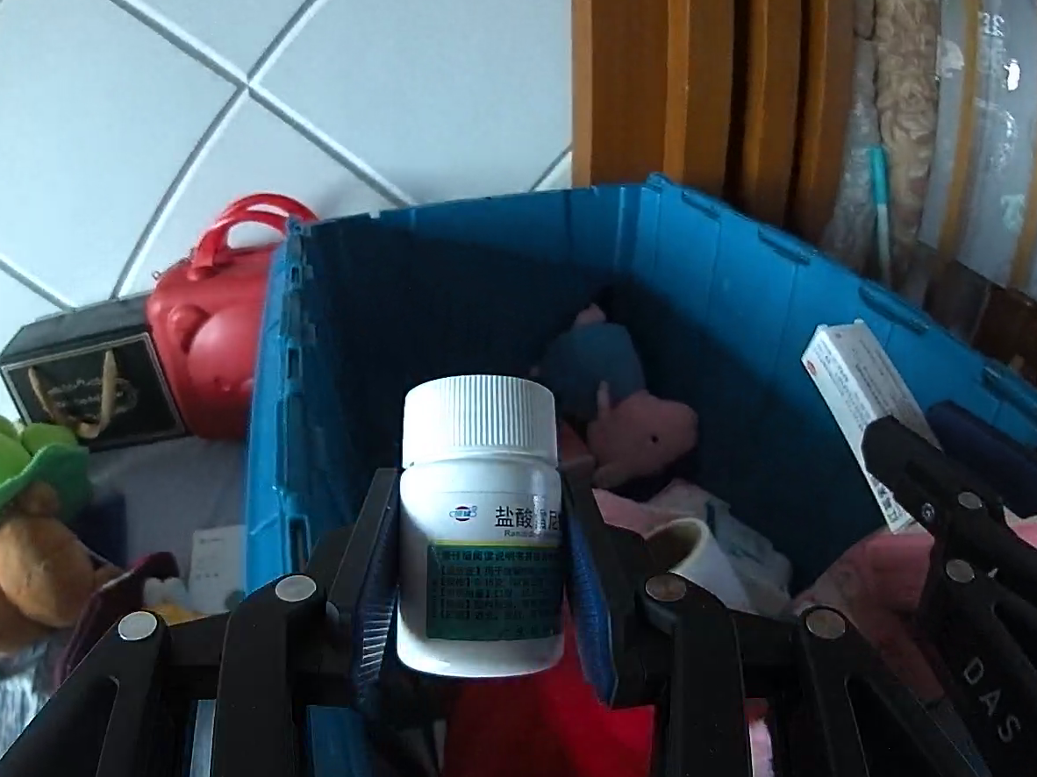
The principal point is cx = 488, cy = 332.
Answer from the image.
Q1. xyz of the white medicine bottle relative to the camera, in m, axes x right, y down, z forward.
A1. (-0.001, 0.026, 0.097)

